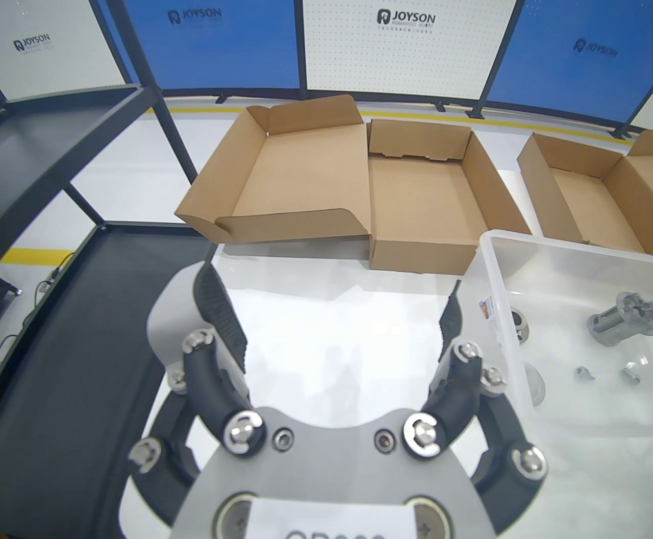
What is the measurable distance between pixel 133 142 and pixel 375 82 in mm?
1756

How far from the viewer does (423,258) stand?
0.318 meters

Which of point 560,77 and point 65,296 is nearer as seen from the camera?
point 65,296

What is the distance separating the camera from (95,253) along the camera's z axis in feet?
1.990

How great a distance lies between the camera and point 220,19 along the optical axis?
1.456 meters

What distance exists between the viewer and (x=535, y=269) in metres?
0.300

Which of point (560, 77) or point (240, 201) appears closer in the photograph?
point (240, 201)

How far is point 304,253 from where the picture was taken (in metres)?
0.366

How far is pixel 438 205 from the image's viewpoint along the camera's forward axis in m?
0.433

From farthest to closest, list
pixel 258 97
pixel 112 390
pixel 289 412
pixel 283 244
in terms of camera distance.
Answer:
pixel 258 97 → pixel 112 390 → pixel 283 244 → pixel 289 412

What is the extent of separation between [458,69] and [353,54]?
75.3cm

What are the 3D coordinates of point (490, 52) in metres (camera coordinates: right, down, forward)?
(1.111, -1.471, 1.501)

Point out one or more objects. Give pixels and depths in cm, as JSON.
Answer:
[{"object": "black shelf cart", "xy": [61, 358], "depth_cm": 44.5}, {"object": "bin", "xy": [490, 246], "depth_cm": 26.6}]

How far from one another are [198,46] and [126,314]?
199.7 cm

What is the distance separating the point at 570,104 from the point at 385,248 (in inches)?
103.05

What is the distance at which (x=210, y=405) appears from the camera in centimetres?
6.9

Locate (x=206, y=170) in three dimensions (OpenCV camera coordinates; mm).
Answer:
(-169, -143, 341)

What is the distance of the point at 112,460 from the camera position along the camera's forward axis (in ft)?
1.150
